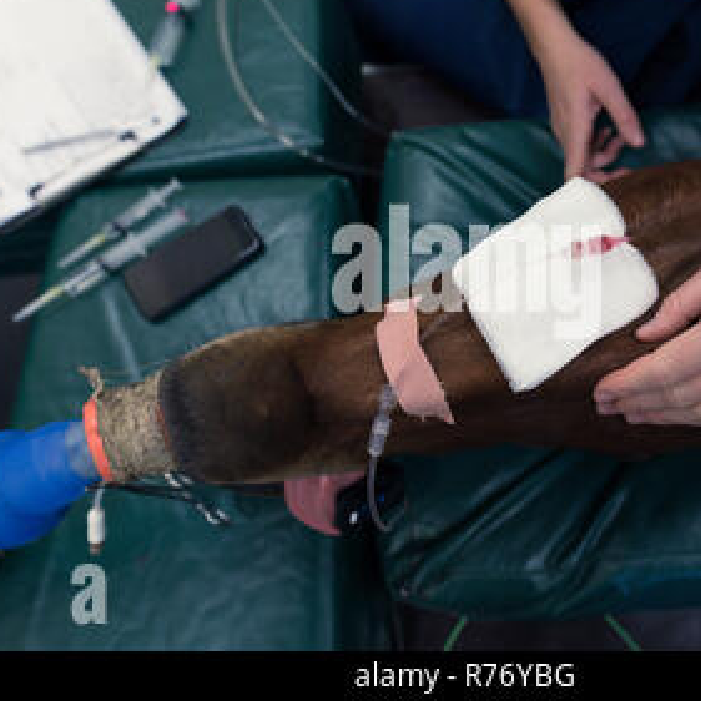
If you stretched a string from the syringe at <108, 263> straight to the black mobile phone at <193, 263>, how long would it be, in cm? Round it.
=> I get 9cm.
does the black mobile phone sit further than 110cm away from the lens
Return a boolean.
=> False
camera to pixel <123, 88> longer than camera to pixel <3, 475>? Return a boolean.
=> True
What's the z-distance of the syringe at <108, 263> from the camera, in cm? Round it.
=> Somewhere near 89cm.
